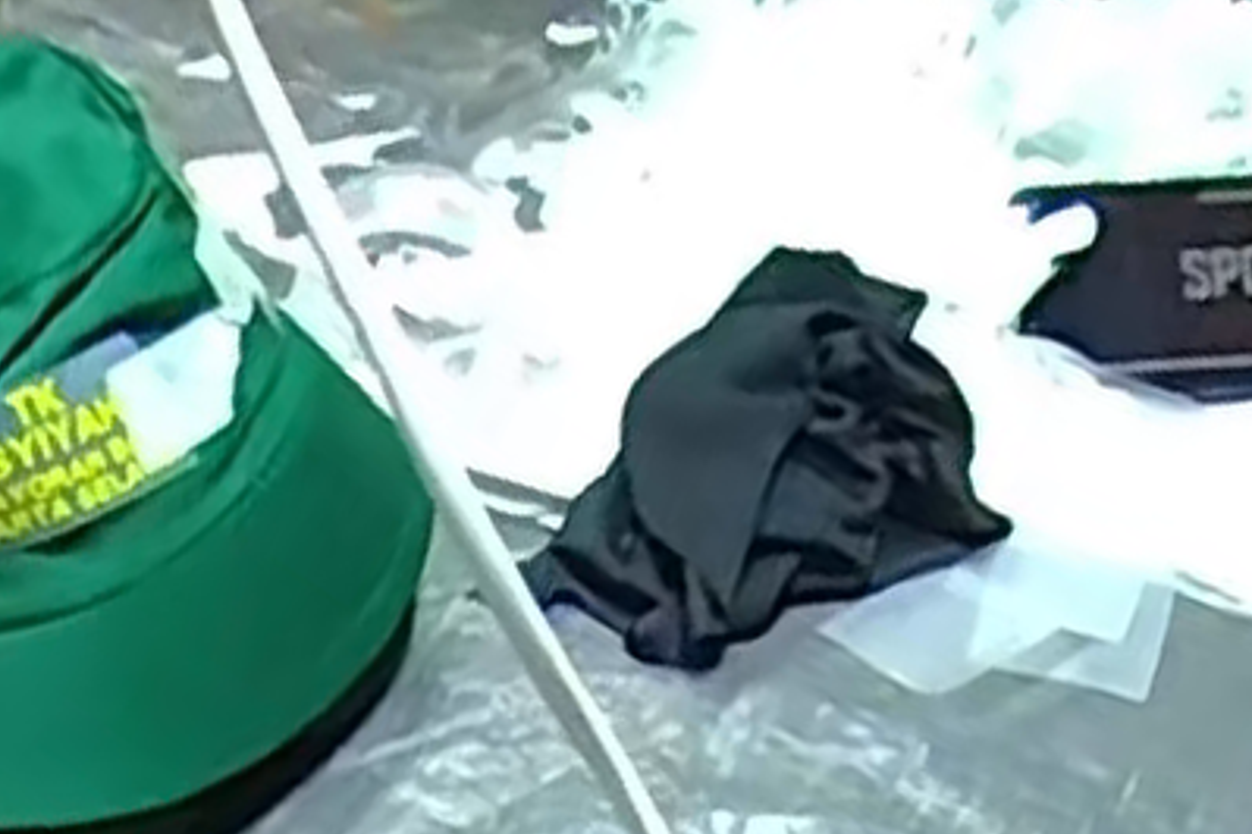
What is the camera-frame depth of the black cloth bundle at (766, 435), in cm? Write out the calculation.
Edges: (523, 570), (956, 380)
Physical size across the line of sight ≈ 14.3 cm
Apparent size = √((956 - 523)² + (570 - 380)²) = 473 px
Focal length ≈ 2120 px
Distance from the camera = focal length · physical size / apparent size = 2120 · 14.3 / 473 = 64.1 cm
